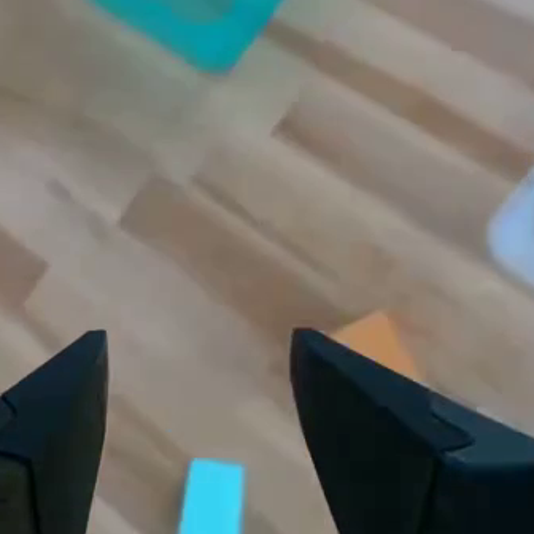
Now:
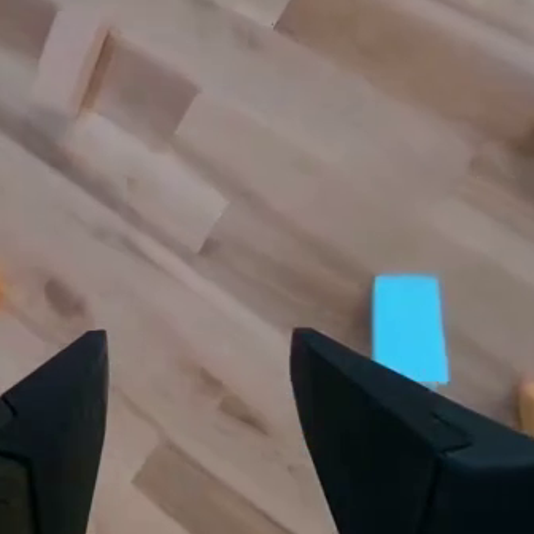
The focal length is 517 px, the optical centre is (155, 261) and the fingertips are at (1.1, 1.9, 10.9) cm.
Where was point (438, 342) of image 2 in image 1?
out of view
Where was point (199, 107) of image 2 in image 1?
[47, 282]
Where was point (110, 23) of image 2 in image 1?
out of view
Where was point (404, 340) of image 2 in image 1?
[205, 533]
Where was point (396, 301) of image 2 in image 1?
[205, 487]
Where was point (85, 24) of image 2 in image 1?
out of view
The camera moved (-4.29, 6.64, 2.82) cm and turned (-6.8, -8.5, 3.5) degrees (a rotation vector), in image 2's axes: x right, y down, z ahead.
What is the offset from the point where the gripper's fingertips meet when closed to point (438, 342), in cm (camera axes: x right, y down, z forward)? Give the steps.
In image 1: out of view, so can't triangulate
Depth by eye ≈ 22.1 cm
Right of the camera = (x - centre x) * depth / focal length = (438 - 155) * 22.1 / 517 = 12.1 cm
Down from the camera = (y - centre y) * depth / focal length = (342 - 261) * 22.1 / 517 = 3.5 cm
Offset = (right, down, depth) - fingertips = (12.1, 3.5, 22.1) - (1.1, 1.9, 10.9) = (11.0, 1.6, 11.2) cm
Would closing now pinch that exact spot? no
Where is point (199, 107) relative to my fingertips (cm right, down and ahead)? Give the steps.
In image 1: (47, 282)
Lens distortion: small
Corrected for the turn = (47, 282) rotated by (6.8, 8.5, -3.5) degrees = (125, 225)
Shift in y = 225 - 107 = 118 px
Pixels from centre = 225 - 261 = -36 px
Depth = (focal length * move down - pixels from centre * move ahead) / shift = (517 * 6.64 - (-36) * 2.82) / 118 = (3432.88 - (-101.52)) / 118 = 3534.4 / 118 = 30.0 cm
Right of the camera = (x - centre x) * depth / focal length = (199 - 155) * 30.0 / 517 = 2.6 cm
Down from the camera = (y - centre y) * depth / focal length = (107 - 261) * 30.0 / 517 = -8.9 cm
Offset = (right, down, depth) - fingertips = (2.6, -8.9, 30.0) - (1.1, 1.9, 10.9) = (1.5, -10.8, 19.1) cm
Would closing now pinch that exact spot? no
